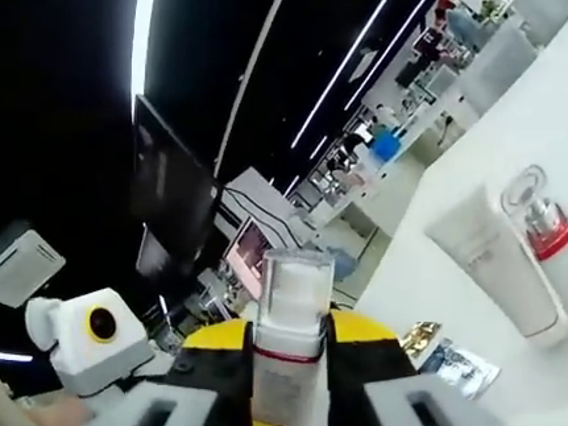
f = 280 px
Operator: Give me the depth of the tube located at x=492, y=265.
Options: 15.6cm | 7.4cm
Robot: 15.6cm
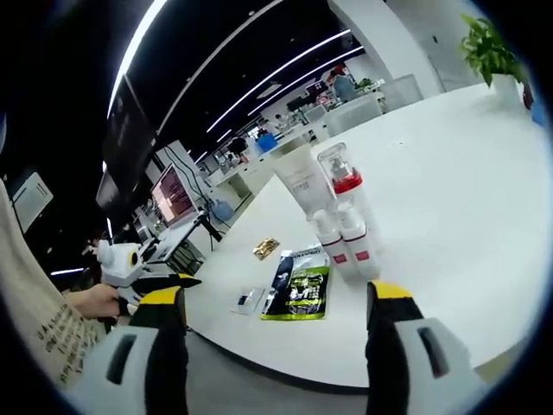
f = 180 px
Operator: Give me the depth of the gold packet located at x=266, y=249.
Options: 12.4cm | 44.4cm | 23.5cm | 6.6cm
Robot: 44.4cm
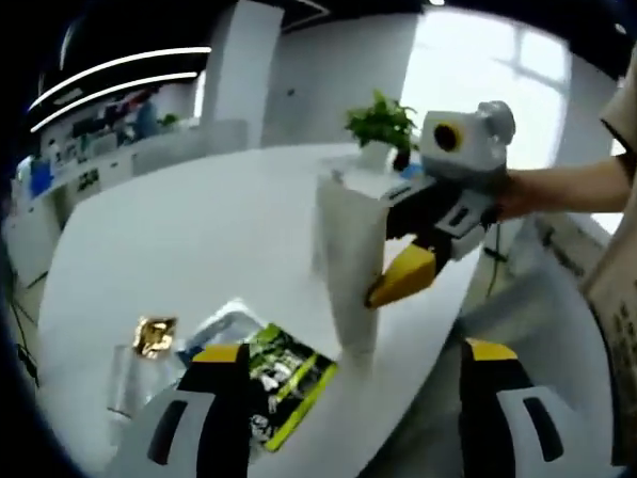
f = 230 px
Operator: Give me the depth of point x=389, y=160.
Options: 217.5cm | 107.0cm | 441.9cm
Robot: 107.0cm
